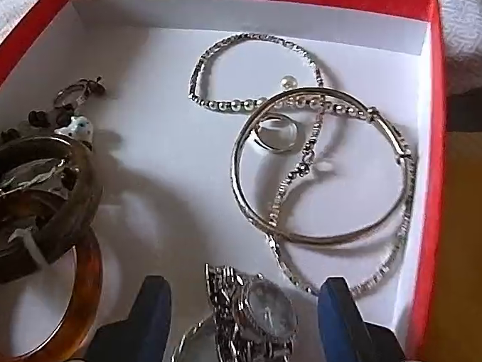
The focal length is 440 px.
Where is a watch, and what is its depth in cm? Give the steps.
Location: (256, 318)
Edge pixels: (215, 337), (296, 325)
Apparent span = √((296 - 215)² + (337 - 325)²) = 82 px
True span ≈ 2.7 cm
Depth = focal length · true span / apparent span = 440 · 2.7 / 82 = 14.5 cm
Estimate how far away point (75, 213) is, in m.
0.14
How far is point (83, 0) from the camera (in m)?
0.23
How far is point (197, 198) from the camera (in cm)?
17.0
